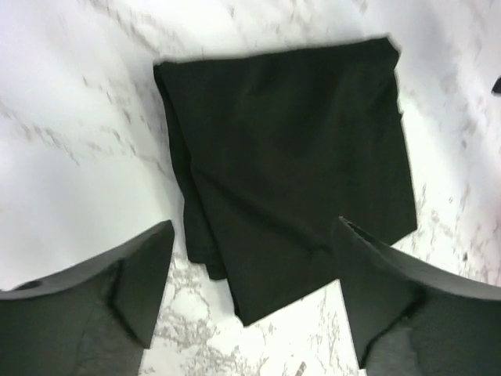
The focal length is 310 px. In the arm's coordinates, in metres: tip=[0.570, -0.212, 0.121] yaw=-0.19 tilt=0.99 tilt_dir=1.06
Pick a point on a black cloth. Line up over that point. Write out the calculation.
Black cloth: at (287, 142)
Spot straight below the gripper: (203, 219)
Offset right in the picture ~ 0.072 m
Offset up in the picture ~ 0.062 m
Picture right, in the arm's axes = (cos(yaw), sin(yaw)) = (cos(-0.19), sin(-0.19)) = (0.982, -0.189)
Picture up, in the arm's axes = (-sin(yaw), cos(yaw)) = (0.189, 0.982)
Move = offset right * picture right + offset up * picture up = 0.072 * (0.982, -0.189) + 0.062 * (0.189, 0.982) = (0.082, 0.047) m
New position = tip + move = (0.570, -0.212) + (0.082, 0.047) = (0.652, -0.165) m
Distance to move = sqrt(0.082**2 + 0.047**2) = 0.095 m
Already lined up (within 0.02 m)? 0.095 >= 0.02, so no
